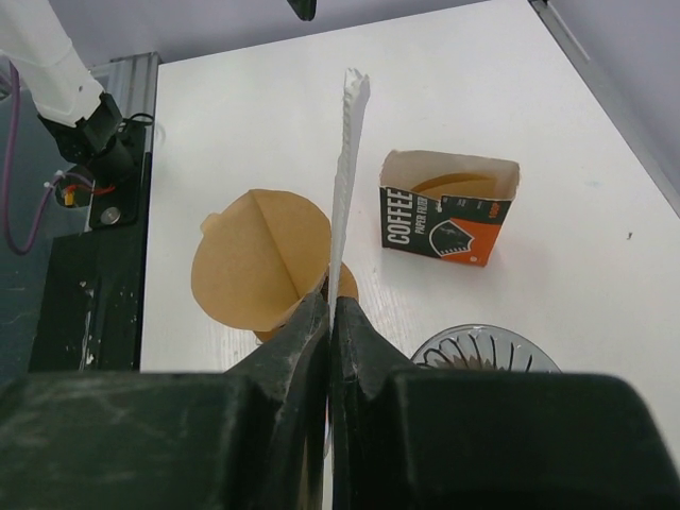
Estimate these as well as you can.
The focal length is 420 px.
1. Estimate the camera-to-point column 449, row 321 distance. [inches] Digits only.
19.3
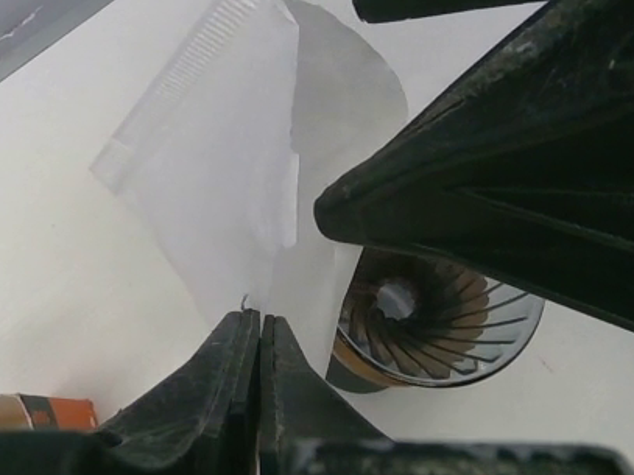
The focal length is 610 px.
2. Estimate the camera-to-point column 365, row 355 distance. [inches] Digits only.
10.8
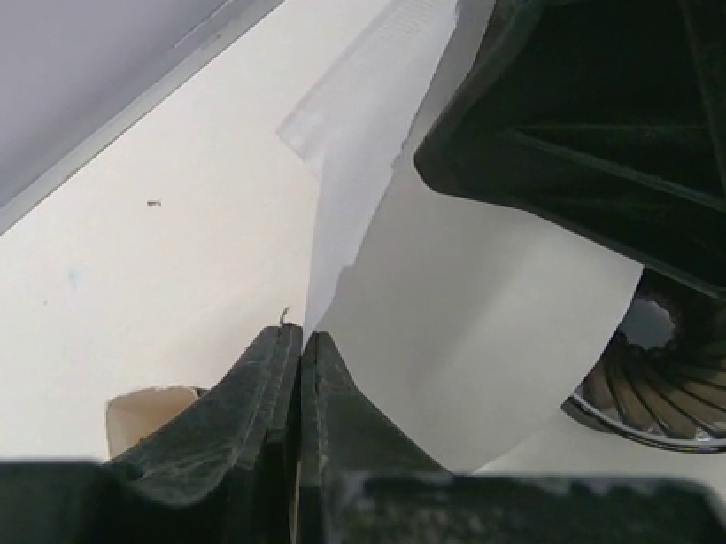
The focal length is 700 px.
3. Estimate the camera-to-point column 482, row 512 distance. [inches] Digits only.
1.3
